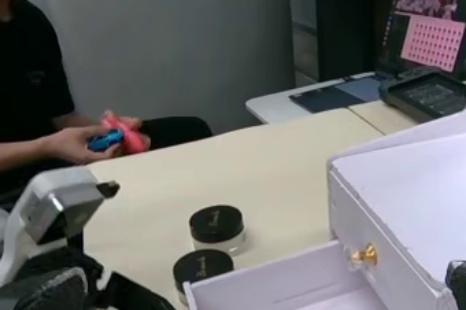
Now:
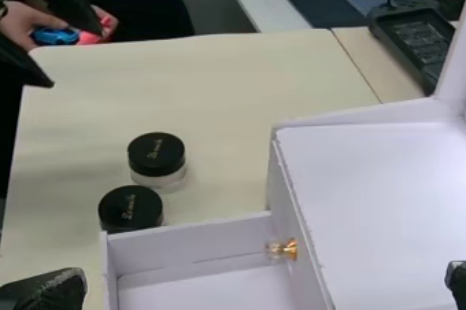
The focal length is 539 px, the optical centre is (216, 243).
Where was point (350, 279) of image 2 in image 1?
[437, 252]
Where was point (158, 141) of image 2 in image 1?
[216, 213]
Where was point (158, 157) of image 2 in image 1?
[218, 224]
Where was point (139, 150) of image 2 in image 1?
[199, 222]
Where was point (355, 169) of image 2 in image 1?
[413, 176]
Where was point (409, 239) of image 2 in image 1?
out of view
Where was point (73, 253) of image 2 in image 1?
out of view
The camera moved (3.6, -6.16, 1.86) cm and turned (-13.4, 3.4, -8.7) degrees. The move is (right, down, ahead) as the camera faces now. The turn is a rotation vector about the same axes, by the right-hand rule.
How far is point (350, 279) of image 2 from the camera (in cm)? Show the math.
Same point in image 1: (437, 252)
Lens distortion: small
Corrected for the turn = (437, 252) rotated by (13.4, -3.4, 8.7) degrees = (409, 157)
Shift in y = 157 - 279 = -122 px
Pixels from centre = 157 - 243 = -86 px
Depth = (focal length * move down - pixels from centre * move ahead) / shift = (539 * (-6.16) - (-86) * 1.86) / (-122) = (-3320.24 - (-159.96)) / (-122) = -3160.28 / (-122) = 25.9 cm
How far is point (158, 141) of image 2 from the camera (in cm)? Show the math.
Same point in image 1: (216, 213)
Lens distortion: small
Corrected for the turn = (216, 213) rotated by (13.4, -3.4, 8.7) degrees = (198, 81)
Shift in y = 81 - 141 = -60 px
Pixels from centre = 81 - 243 = -162 px
Depth = (focal length * move down - pixels from centre * move ahead) / shift = (539 * (-6.16) - (-162) * 1.86) / (-60) = (-3320.24 - (-301.32)) / (-60) = -3018.92 / (-60) = 50.3 cm
